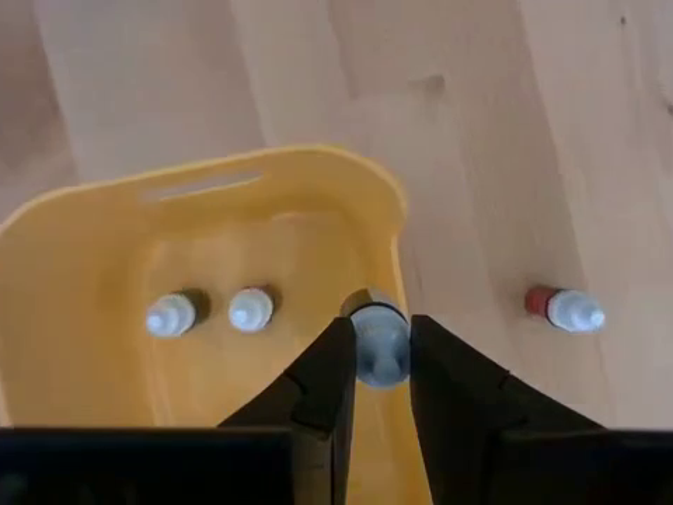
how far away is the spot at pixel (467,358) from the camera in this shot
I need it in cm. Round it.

about 8 centimetres

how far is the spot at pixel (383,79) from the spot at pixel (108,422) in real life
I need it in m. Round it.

about 0.21 metres

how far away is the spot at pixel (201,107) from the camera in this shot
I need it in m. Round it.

about 0.23 metres

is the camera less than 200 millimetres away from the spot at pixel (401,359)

yes

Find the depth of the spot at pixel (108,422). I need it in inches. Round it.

about 8 inches

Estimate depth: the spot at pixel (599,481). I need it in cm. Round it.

about 4 centimetres

